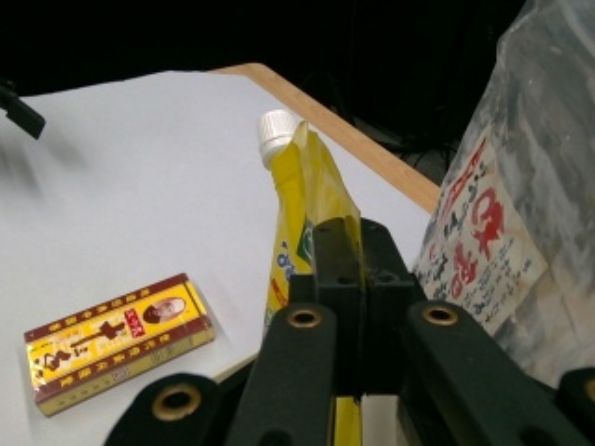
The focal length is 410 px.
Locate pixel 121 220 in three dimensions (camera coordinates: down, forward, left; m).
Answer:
(-0.003, 0.420, 0.180)

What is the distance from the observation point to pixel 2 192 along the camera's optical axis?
438 mm

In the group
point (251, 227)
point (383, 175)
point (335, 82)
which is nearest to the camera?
point (251, 227)

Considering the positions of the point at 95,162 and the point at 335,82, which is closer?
the point at 95,162

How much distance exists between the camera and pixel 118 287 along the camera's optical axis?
360mm

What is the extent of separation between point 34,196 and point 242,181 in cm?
22.1

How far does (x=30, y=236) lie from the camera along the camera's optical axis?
0.396 metres

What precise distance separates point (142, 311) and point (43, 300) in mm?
97

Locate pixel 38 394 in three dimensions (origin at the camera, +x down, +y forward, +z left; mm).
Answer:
(111, 265, 167)

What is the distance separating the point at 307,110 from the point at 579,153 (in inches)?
21.94

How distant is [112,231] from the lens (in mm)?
409

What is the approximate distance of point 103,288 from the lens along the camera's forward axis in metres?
0.358

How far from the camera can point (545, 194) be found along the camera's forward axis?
129 millimetres

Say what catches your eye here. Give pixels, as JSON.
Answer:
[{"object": "yellow film", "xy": [313, 209]}]

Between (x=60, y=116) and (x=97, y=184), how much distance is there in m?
0.171

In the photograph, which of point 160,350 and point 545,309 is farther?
point 160,350

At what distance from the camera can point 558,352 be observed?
11.1cm

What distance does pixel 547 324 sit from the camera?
0.121m
